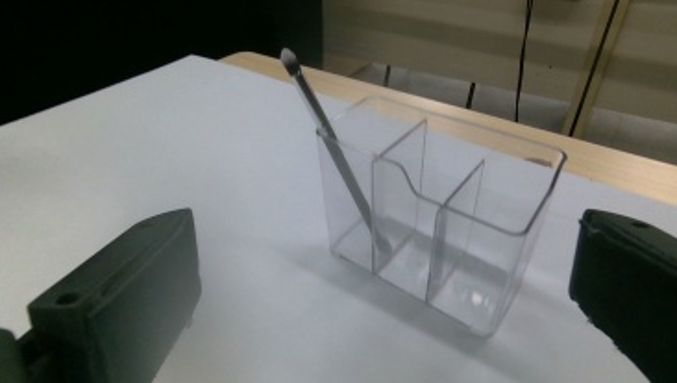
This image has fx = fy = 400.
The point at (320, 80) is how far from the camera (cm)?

about 59.5 centimetres

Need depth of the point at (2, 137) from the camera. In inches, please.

about 18.3 inches

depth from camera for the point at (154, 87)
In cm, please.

about 55.7 centimetres

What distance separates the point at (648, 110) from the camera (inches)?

about 48.7 inches

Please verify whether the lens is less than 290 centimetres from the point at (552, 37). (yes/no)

yes

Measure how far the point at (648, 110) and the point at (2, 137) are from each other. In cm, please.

about 157.7 centimetres

